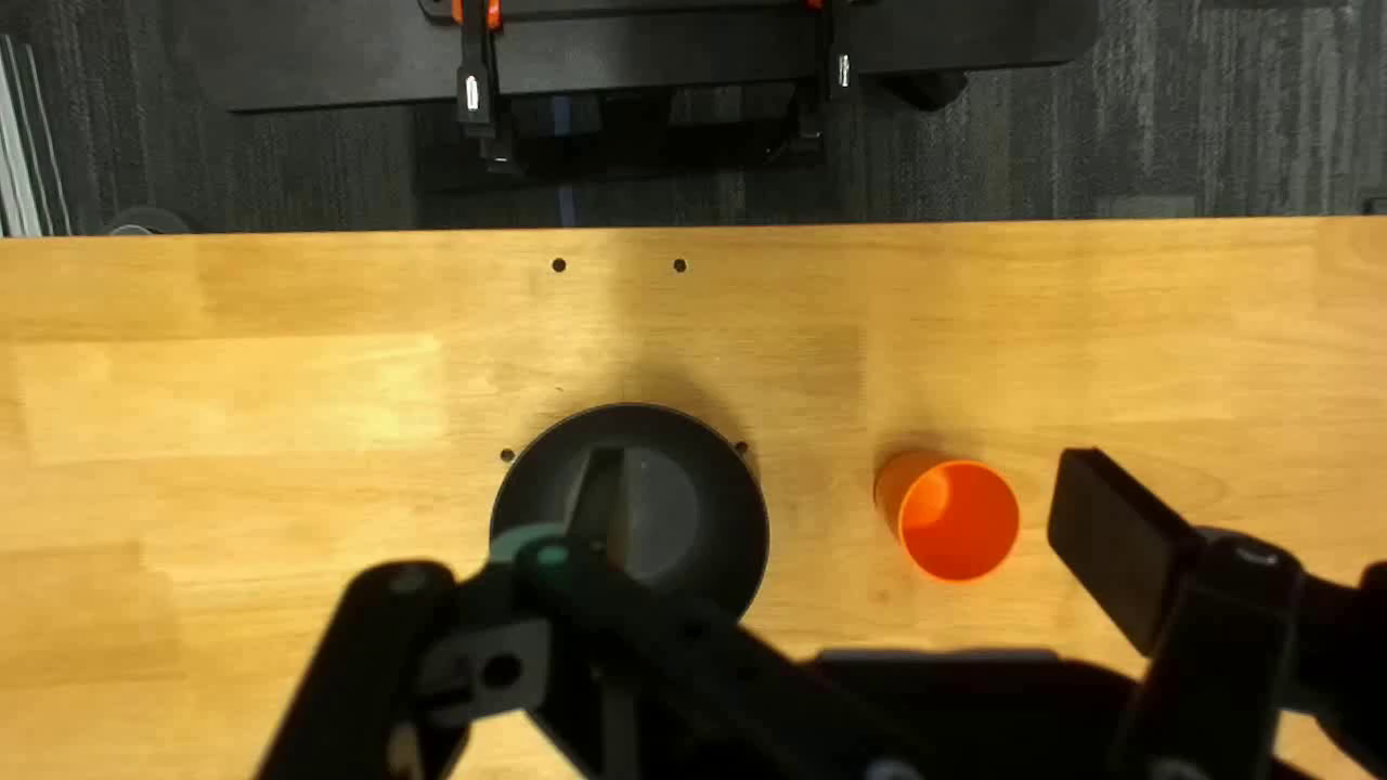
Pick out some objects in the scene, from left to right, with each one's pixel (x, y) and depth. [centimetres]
- black bowl: [671, 503]; 55.5 cm
- orange cup: [958, 520]; 54.5 cm

